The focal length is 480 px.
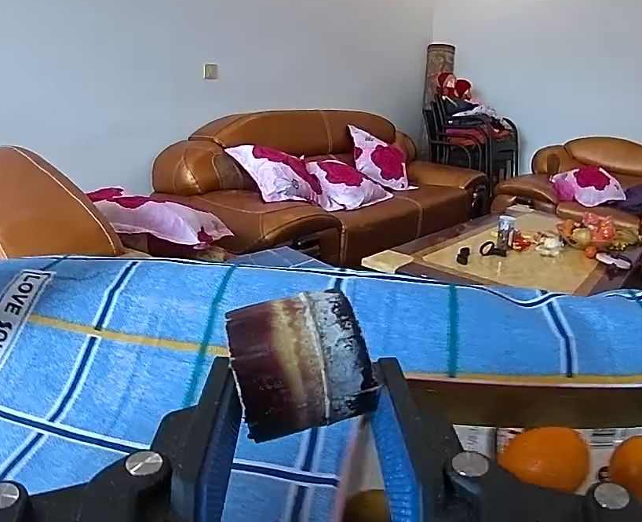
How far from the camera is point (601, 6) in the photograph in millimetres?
3171

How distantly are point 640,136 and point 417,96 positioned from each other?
6.696 ft

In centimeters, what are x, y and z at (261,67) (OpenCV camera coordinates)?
(-36.3, -120.2, 282.5)

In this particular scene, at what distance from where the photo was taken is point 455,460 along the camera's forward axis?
0.252 feet

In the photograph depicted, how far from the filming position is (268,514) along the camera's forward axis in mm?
207

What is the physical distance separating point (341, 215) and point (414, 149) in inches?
67.79

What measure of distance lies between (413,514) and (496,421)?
0.668ft

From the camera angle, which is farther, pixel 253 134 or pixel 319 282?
pixel 253 134

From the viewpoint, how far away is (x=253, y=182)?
7.585ft

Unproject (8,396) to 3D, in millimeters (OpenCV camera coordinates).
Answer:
(-204, 91, 260)

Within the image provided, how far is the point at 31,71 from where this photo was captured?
1.806m

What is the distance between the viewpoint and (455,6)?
3.975 metres

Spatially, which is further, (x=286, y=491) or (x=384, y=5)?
(x=384, y=5)

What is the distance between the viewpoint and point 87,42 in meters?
1.979

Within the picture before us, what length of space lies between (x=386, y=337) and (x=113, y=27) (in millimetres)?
2392

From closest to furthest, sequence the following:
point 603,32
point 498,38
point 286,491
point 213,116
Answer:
point 286,491 → point 213,116 → point 603,32 → point 498,38

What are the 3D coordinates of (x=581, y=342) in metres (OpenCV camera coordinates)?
(0.172, 0.055, 0.282)

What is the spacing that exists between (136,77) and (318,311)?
251.7 centimetres

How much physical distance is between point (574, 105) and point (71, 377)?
4240 millimetres

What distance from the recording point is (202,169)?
7.528ft

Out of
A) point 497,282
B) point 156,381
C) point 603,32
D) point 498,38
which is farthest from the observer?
point 498,38

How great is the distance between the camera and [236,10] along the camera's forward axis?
2572mm

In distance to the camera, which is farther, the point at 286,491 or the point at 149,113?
the point at 149,113
